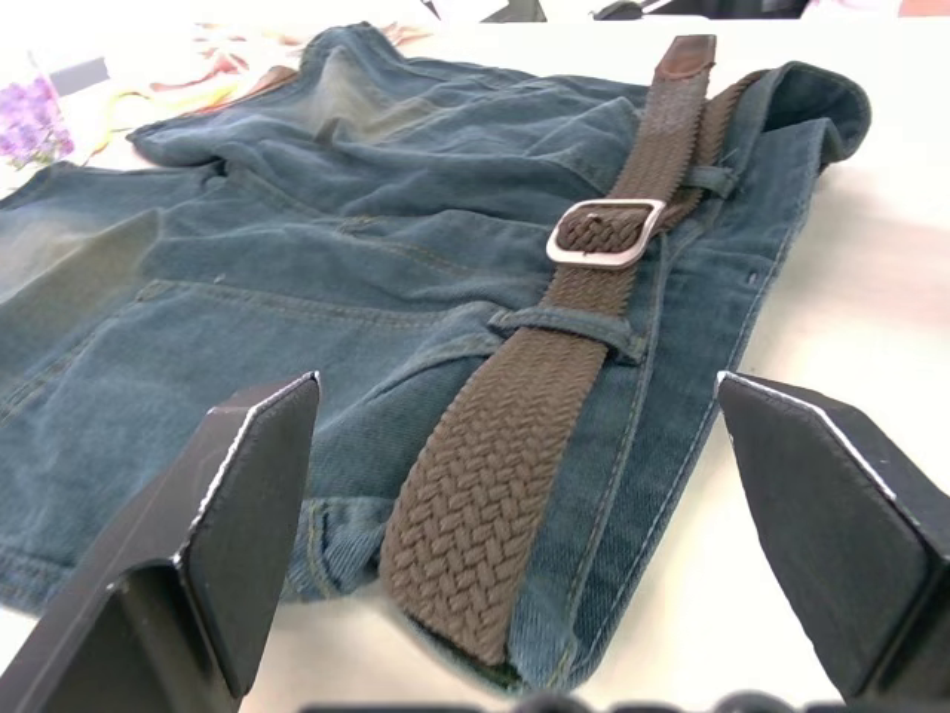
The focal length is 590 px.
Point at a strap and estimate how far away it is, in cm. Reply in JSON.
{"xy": [472, 498], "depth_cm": 14.2}
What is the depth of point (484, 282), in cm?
24.4
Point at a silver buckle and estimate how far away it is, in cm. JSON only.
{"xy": [612, 260], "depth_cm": 22.4}
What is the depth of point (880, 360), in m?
0.193
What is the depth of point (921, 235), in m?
0.242
